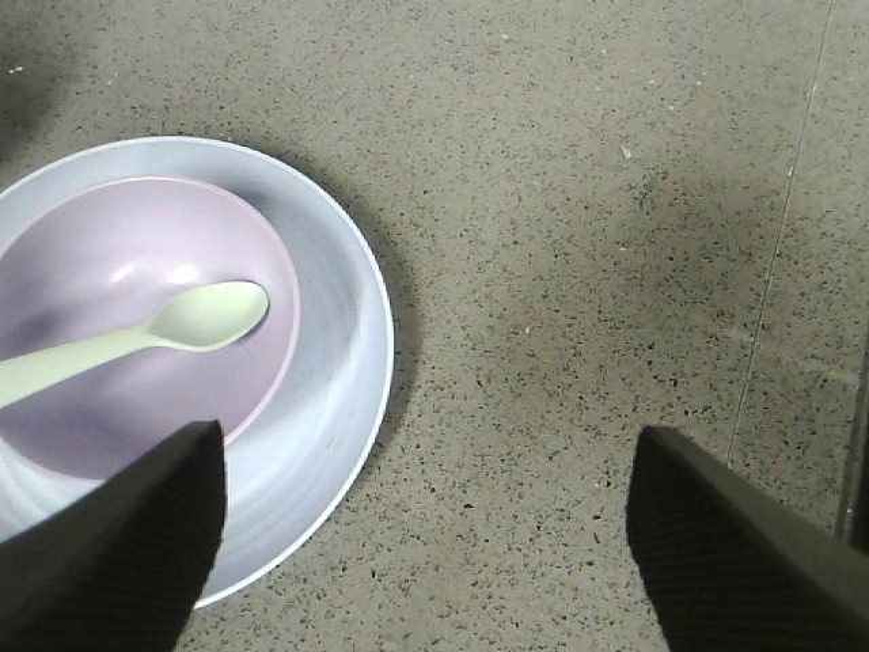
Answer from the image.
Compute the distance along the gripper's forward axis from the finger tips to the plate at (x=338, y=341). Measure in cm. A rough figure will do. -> Estimated 20 centimeters.
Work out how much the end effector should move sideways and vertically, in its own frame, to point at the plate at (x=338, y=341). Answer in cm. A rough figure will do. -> The gripper should go 5 centimeters to the left and 7 centimeters down.
